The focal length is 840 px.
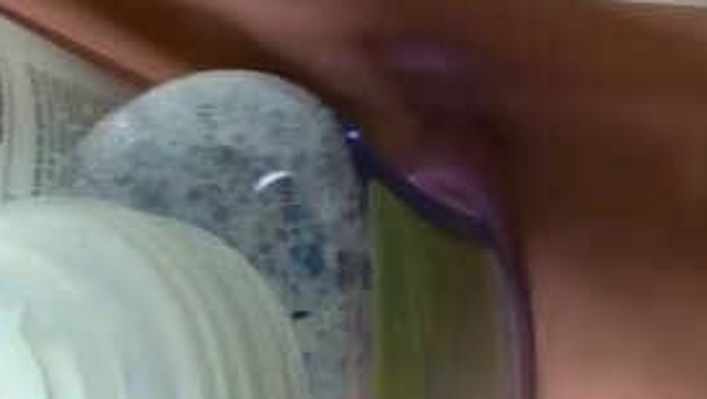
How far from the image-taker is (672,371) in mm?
164

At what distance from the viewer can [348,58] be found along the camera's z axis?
0.152m

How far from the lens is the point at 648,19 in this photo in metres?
0.107

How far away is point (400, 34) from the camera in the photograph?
0.440 ft

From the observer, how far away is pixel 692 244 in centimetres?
16.7

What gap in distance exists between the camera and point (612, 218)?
0.573ft

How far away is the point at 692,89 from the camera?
133mm

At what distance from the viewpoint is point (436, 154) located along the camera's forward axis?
188 millimetres

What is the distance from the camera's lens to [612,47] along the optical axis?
120mm
